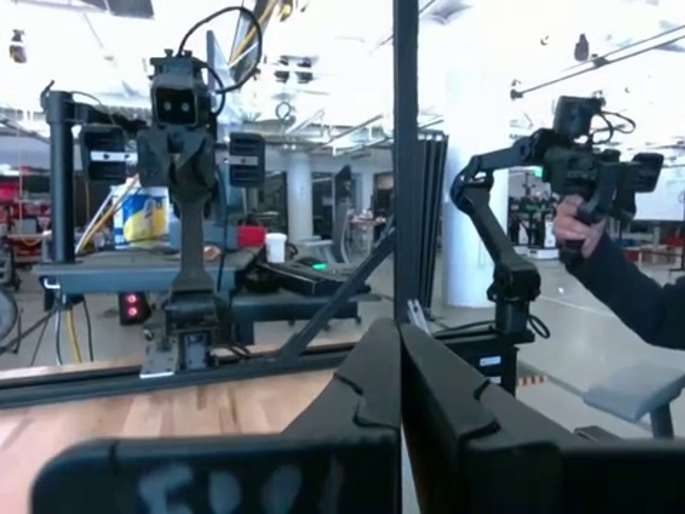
Which object has the greater depth, point (647,130) or point (574,416)?

My answer is point (647,130).

Would you say point (380,79) or point (170,103) is farther from the camera?

Point (380,79) is the farther one.

In terms of distance to the camera, which is greater: point (187,290) or point (480,359)?

Point (480,359) is more distant.

In this picture, how far from the camera is point (523,23), in metres?

The depth is 3.16 meters.

